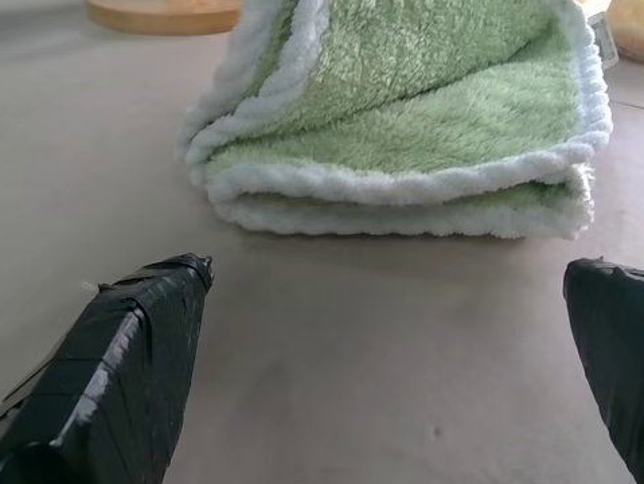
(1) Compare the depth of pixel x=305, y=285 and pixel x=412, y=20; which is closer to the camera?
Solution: pixel x=305, y=285
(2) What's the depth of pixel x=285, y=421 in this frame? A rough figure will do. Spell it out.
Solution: eleven centimetres
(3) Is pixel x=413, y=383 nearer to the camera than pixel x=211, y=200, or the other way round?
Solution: pixel x=413, y=383
